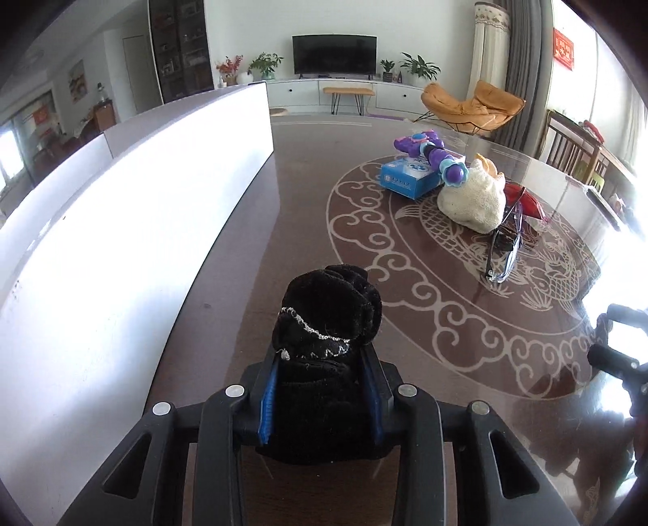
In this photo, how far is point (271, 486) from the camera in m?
0.087

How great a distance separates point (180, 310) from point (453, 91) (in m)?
3.202

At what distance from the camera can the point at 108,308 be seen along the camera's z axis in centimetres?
8.4

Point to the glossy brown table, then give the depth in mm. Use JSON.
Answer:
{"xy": [283, 242], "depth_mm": 188}

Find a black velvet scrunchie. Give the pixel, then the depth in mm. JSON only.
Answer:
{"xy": [328, 307], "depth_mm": 104}

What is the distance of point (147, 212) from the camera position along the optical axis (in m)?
0.106

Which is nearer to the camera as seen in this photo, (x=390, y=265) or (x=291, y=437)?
(x=291, y=437)

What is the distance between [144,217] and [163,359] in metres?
0.085

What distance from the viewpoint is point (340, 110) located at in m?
2.207

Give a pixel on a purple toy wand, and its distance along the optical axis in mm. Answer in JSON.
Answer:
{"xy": [429, 149], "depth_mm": 210}

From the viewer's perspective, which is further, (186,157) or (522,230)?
(522,230)

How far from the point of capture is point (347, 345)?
10.0 centimetres

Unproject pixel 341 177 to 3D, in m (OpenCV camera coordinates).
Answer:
(0.026, -0.112, 0.253)

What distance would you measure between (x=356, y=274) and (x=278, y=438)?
0.259ft

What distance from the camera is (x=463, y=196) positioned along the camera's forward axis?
179mm

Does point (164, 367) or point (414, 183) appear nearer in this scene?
point (164, 367)

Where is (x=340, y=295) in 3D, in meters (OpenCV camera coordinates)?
(0.010, 0.006, 0.105)

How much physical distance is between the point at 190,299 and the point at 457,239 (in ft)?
0.703

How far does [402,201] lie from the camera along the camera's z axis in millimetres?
222

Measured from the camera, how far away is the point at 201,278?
0.167 m

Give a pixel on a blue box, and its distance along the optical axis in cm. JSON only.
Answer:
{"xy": [407, 175], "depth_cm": 20.3}
